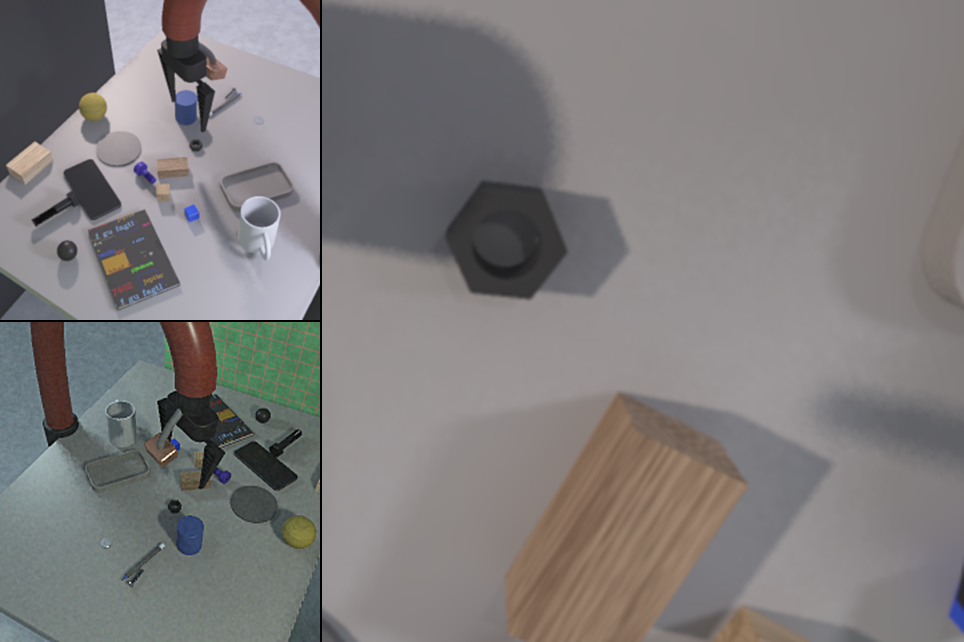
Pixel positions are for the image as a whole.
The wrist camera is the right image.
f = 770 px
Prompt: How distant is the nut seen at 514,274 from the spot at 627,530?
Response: 7.1 centimetres

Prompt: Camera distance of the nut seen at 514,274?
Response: 18.6 centimetres

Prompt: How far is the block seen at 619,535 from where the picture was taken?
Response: 19.6 centimetres

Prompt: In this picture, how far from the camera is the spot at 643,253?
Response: 20.2 centimetres

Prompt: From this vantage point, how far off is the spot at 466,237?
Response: 17.7 centimetres

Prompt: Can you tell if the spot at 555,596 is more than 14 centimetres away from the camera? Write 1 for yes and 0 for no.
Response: 1

